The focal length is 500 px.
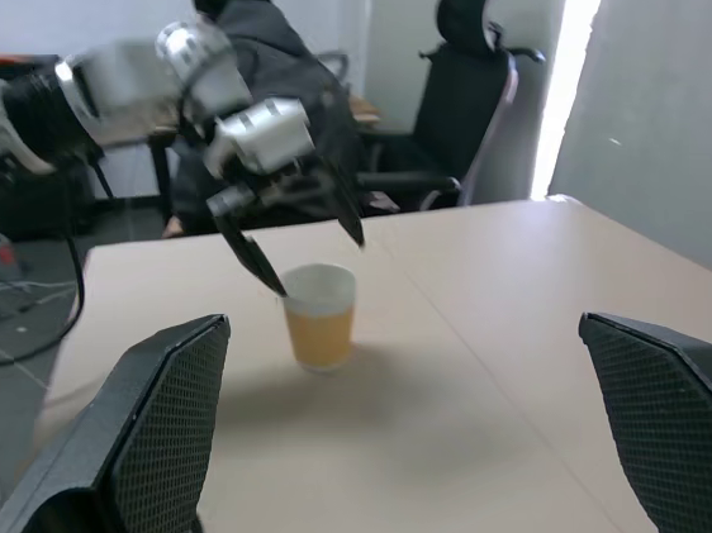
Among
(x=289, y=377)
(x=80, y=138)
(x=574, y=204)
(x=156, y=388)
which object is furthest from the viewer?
(x=574, y=204)

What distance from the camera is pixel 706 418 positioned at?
6.8cm

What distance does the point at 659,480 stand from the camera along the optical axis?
77 mm

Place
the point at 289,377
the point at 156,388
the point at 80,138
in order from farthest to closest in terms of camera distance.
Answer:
the point at 289,377 > the point at 80,138 > the point at 156,388

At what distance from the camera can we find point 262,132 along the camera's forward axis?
0.319 metres

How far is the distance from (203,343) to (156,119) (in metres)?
0.341

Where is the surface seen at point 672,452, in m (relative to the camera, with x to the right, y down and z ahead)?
(0.048, 0.028, 0.075)

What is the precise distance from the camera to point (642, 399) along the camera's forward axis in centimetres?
8.2

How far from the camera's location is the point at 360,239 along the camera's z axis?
420 mm

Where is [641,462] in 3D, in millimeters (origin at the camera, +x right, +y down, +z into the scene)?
(47, 33, 82)

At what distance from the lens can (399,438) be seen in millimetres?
408

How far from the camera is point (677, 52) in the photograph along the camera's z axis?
3.080 ft

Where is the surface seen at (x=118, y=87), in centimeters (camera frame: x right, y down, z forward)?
(-16.7, -12.5, 34.9)

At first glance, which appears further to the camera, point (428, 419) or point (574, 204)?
point (574, 204)

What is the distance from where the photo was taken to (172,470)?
7.2cm

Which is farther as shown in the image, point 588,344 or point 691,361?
point 588,344

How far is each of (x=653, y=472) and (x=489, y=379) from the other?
1.352 feet

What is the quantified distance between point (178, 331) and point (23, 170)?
356 millimetres

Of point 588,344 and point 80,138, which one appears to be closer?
point 588,344

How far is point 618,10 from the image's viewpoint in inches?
41.11

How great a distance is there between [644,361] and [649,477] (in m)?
0.019

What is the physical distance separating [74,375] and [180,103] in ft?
0.910

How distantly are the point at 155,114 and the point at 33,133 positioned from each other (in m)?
0.084
